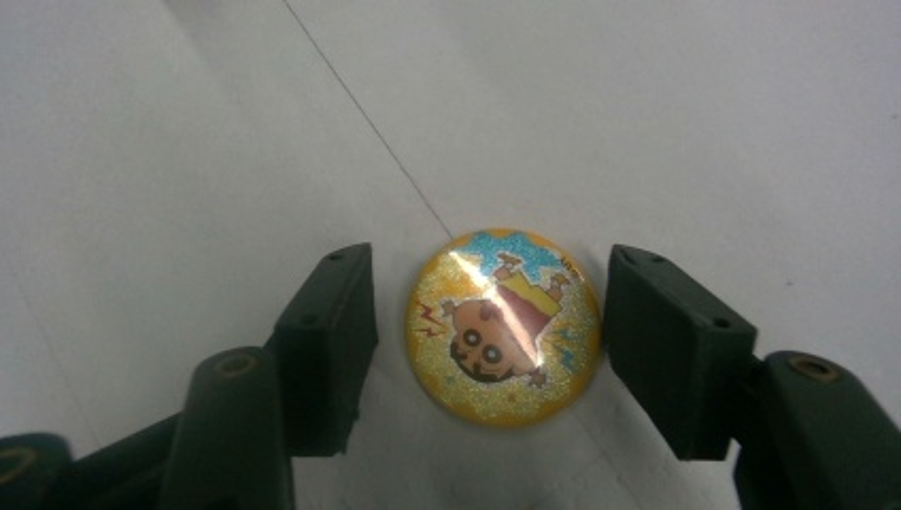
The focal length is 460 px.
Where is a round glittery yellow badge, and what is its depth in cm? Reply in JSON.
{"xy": [502, 311], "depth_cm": 10.1}
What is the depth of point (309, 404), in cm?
6.6
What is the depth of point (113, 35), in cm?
12.3
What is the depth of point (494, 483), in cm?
10.1
